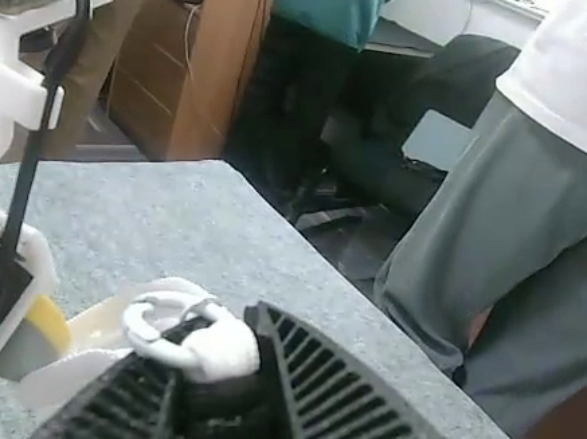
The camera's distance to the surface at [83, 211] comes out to 620 millimeters.
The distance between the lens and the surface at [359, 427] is 94 millimeters.
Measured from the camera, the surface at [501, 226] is 810 millimeters away.
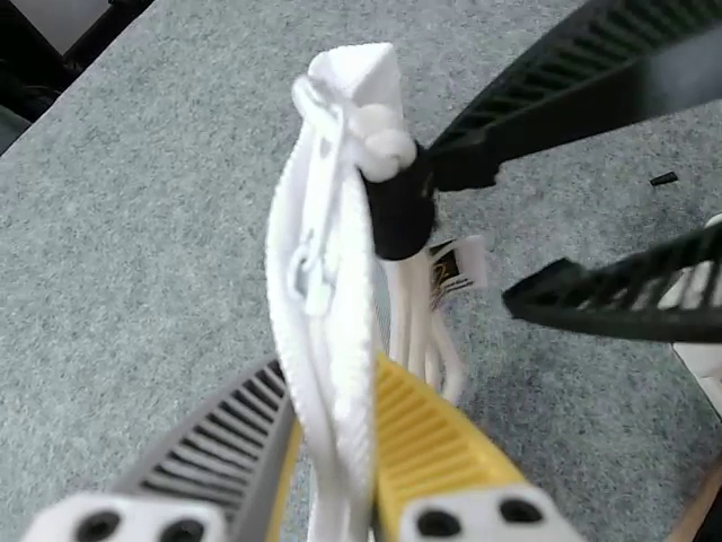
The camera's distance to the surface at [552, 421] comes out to 255 millimeters.
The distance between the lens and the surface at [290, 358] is 107 millimeters.
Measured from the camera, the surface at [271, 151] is 344 millimeters away.
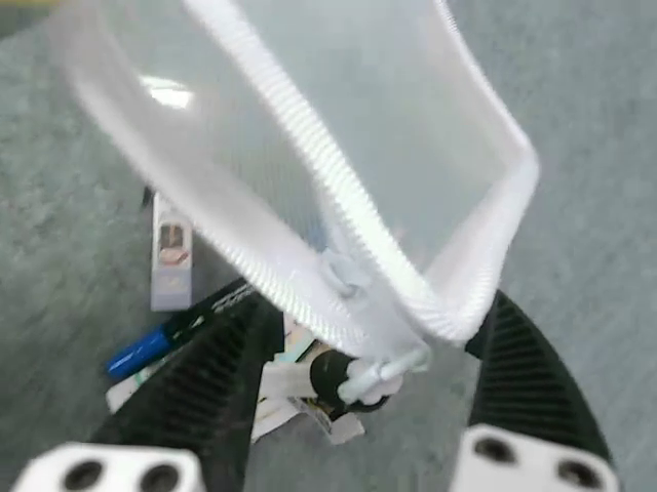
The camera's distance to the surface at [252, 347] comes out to 105 millimeters.
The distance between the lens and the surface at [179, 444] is 80 millimeters.
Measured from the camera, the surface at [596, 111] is 296 millimeters away.
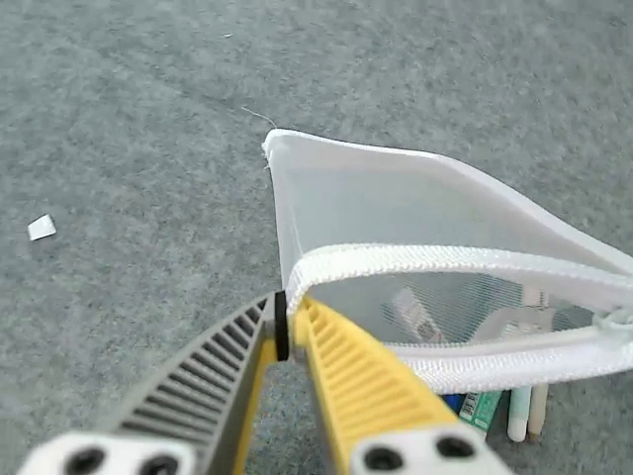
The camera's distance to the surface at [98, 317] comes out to 270 millimeters.
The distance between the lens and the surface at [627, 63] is 363 millimeters.
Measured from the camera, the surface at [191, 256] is 285 millimeters away.
